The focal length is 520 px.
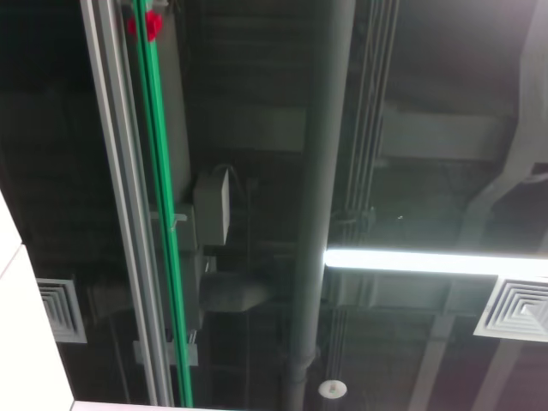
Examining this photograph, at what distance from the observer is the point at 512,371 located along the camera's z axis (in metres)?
3.746

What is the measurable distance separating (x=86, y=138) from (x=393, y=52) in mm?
1505

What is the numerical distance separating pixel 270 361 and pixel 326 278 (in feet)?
3.676

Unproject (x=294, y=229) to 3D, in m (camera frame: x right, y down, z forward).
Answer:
(0.116, 0.136, 2.949)

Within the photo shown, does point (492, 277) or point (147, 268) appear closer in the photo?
point (147, 268)

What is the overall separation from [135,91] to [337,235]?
4.311 ft

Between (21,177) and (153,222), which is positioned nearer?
(153,222)

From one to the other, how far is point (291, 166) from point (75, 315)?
1374 millimetres

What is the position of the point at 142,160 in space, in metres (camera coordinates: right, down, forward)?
(-0.539, -0.187, 2.147)

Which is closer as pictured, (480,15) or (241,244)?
(480,15)

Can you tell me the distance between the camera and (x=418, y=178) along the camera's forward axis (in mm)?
2675

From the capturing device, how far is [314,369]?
12.317 feet

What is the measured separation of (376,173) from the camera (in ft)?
8.673

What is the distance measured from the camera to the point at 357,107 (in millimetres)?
2445

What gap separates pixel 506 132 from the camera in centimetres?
252.8

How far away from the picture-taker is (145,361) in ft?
8.779

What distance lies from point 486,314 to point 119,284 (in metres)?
2.034

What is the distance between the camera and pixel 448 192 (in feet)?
8.938

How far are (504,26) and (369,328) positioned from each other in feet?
6.729

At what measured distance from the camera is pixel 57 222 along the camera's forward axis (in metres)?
2.839

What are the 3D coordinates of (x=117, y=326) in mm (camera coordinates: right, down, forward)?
(-950, 734, 3170)
